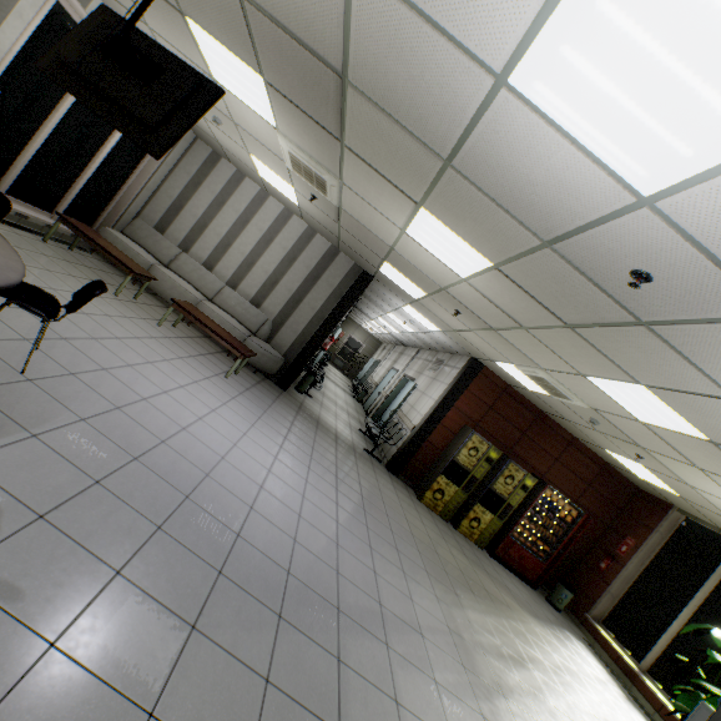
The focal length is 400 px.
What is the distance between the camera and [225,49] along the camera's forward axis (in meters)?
3.87

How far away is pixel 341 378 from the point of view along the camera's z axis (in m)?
22.5

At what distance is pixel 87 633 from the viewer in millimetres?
1751

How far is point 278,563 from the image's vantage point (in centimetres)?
321

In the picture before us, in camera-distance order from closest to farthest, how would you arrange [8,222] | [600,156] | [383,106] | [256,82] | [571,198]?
[600,156] < [571,198] < [383,106] < [256,82] < [8,222]

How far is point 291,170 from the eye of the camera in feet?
19.0

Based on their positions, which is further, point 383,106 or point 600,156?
point 383,106

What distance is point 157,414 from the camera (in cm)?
392

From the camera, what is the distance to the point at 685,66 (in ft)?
4.91

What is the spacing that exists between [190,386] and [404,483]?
5858mm

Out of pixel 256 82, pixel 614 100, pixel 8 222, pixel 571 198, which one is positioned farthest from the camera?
pixel 8 222

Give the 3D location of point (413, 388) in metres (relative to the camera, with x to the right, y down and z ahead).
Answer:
(1.49, 0.79, 11.48)

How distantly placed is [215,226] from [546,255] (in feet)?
24.8

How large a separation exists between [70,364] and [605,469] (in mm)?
10711

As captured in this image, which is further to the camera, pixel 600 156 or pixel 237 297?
pixel 237 297

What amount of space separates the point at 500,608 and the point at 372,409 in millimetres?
9341

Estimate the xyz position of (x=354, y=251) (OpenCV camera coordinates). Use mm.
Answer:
(-130, -2217, 8031)

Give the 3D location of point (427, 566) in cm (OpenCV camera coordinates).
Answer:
(89, 280, 554)

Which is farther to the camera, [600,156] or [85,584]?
[600,156]

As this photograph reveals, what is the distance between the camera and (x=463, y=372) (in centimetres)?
930

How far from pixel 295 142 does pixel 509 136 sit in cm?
330

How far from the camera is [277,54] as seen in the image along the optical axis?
3.30m

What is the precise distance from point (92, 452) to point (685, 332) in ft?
14.2
